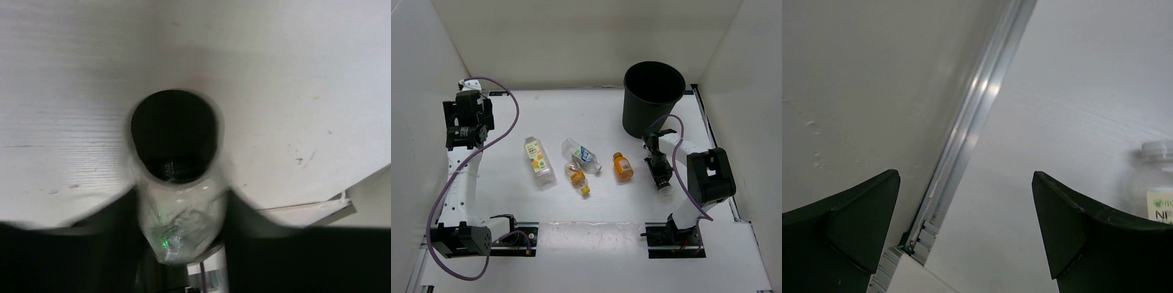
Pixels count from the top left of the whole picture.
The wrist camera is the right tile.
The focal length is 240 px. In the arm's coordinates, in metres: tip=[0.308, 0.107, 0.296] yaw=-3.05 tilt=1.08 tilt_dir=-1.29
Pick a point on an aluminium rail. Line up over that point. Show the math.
Aluminium rail: pixel (977, 116)
Where the gripper would land: (1028, 184)
Offset right in the picture ≈ -0.101 m
Offset up in the picture ≈ 0.140 m
Picture right, in the arm's axes = (cos(yaw), sin(yaw)) = (cos(-3.05), sin(-3.05)) = (-0.996, -0.091)
Picture up, in the arm's axes = (-sin(yaw), cos(yaw)) = (0.091, -0.996)
Move = offset right × picture right + offset up × picture up = -0.101 × (-0.996, -0.091) + 0.140 × (0.091, -0.996) = (0.113, -0.130) m
Target = tip + move = (0.308, 0.107) + (0.113, -0.130) = (0.421, -0.023) m
Length of the move = √(0.113² + (-0.130)²) = 0.172 m
Already lined up (within 0.02 m)? 0.172 ≥ 0.02, so no
